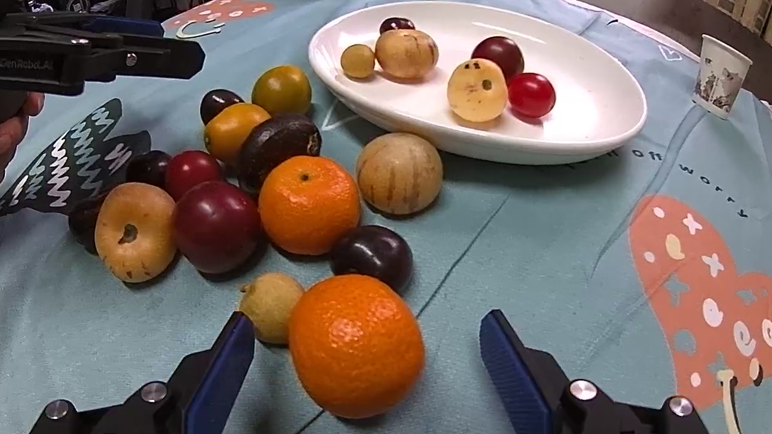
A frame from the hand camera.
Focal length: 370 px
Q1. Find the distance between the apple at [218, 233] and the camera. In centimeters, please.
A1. about 14.1 cm

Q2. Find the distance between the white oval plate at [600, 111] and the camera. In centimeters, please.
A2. about 23.1 cm

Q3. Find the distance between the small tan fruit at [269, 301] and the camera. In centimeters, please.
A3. about 12.2 cm

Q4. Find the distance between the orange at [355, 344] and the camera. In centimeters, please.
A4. about 9.5 cm

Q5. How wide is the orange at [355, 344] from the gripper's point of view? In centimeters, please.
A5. about 3.8 cm

